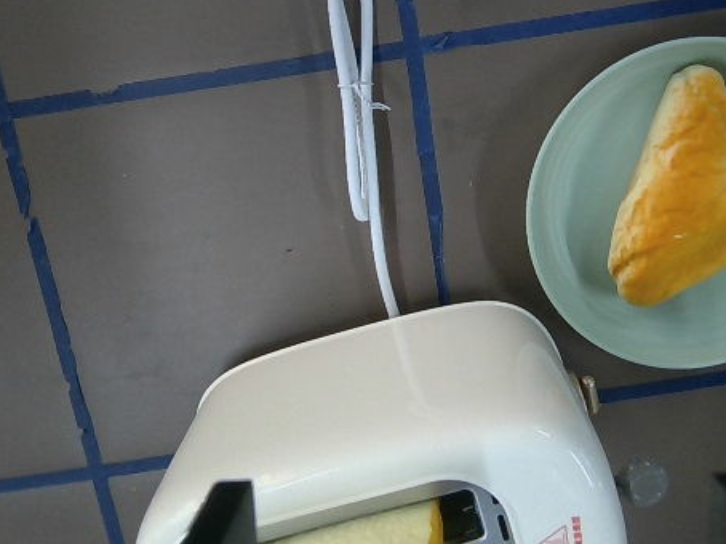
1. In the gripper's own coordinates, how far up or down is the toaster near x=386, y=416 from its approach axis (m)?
0.050 meters down
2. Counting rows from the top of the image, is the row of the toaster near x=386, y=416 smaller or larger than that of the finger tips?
smaller
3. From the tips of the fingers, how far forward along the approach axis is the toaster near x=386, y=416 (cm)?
~18.5 centimeters
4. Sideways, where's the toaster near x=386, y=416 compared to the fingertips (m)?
0.029 meters left
